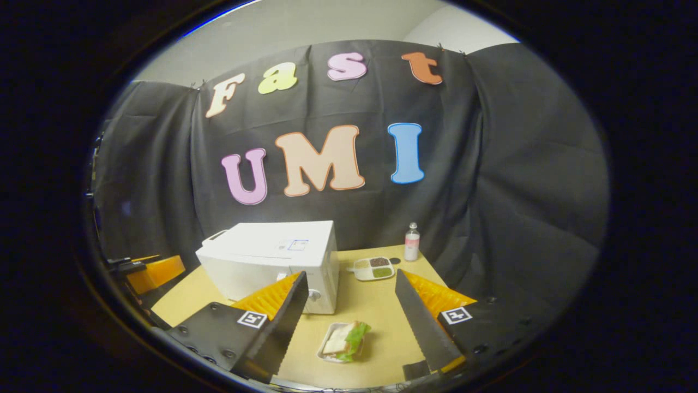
Q1. what is distance of the divided condiment tray at (x=373, y=268) to the camera
1. 1195mm 2. 667mm
A1. 2

Q2. How far is pixel (x=405, y=108) from me, looking through this camera?
1. 1443mm 2. 450mm 3. 664mm 4. 979mm
A2. 3

Q3. Kindly provide the distance between pixel (x=395, y=77) and the shallow white dish at (x=330, y=330).
1. 1138mm 2. 590mm
A3. 1

Q4. quick q: pixel (x=444, y=244) farther from cam than the shallow white dish at (x=330, y=330)?
1. Yes 2. No
A4. 1

Q5. How far away does pixel (x=395, y=77) sit from the point where this was shot?
1. 104mm 2. 340mm 3. 188mm 4. 616mm
A5. 4

